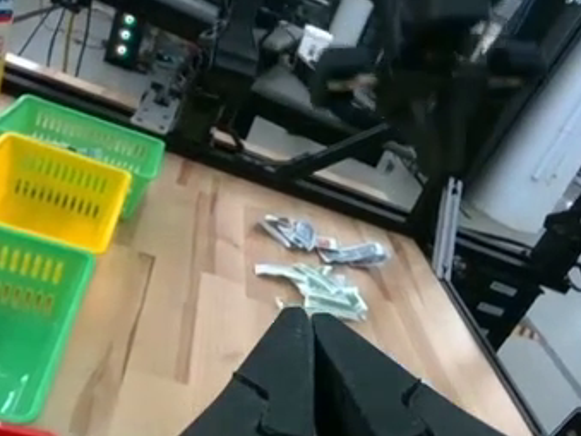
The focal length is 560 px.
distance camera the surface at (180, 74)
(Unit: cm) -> 75.3
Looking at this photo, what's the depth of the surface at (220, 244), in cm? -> 58.2
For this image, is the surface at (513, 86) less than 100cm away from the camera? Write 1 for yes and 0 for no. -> 1
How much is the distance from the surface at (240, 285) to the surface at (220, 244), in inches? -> 2.7
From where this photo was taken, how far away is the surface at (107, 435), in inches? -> 12.7
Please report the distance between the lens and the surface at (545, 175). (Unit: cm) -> 393.2
